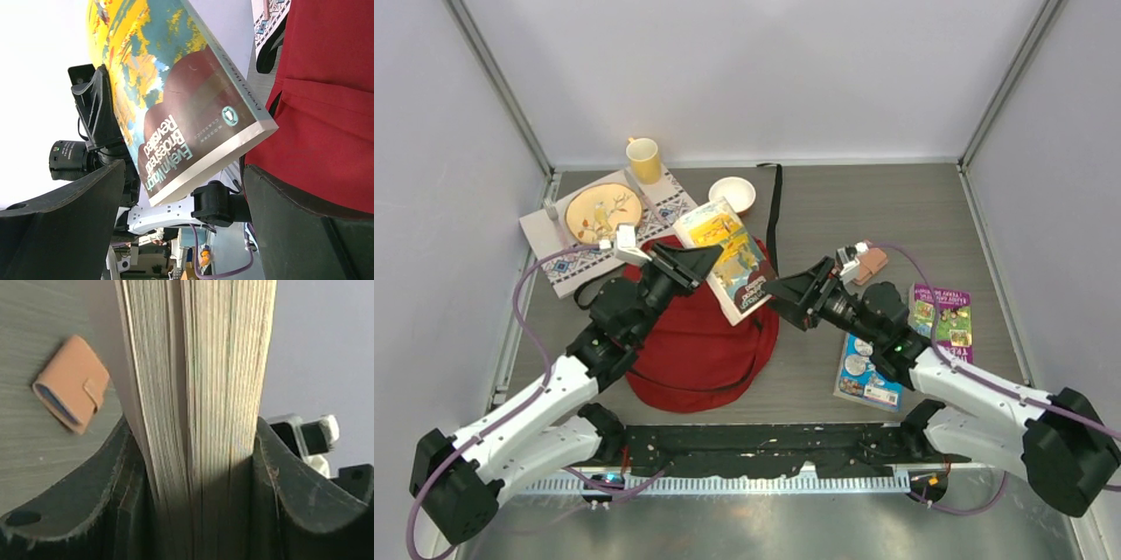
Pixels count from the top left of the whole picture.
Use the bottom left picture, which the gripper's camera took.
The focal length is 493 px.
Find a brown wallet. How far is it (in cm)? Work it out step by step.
Position in the image: (72, 384)
Edges: (49, 361), (102, 406)
Span in the image = sqrt((102 - 49)^2 + (406 - 361)^2) = 70 px
Actual span: about 8.0 cm
Distance = focal length * actual span / span in the image = 493 * 8.0 / 70 = 56.3 cm
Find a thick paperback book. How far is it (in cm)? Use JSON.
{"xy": [201, 316], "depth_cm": 8.8}
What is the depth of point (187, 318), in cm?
8.8
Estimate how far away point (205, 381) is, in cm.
9.4
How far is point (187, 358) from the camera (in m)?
0.09
